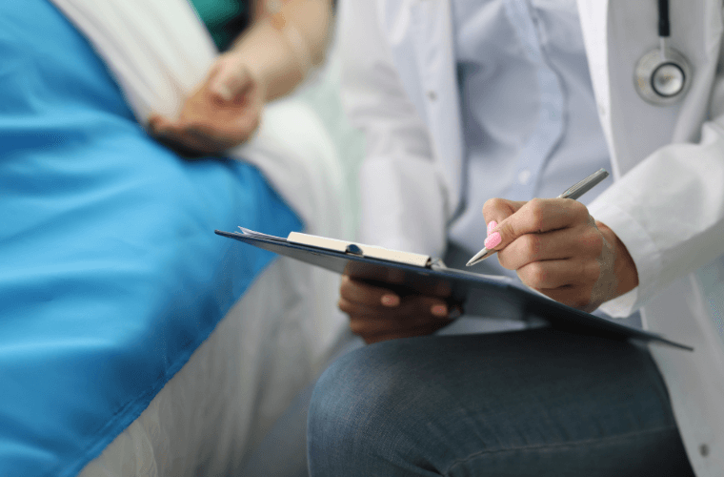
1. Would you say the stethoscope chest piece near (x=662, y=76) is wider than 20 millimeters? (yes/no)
Yes.
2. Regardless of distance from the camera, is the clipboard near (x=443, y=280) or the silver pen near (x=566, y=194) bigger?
The clipboard.
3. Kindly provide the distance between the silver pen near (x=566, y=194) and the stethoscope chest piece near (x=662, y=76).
194 millimeters.
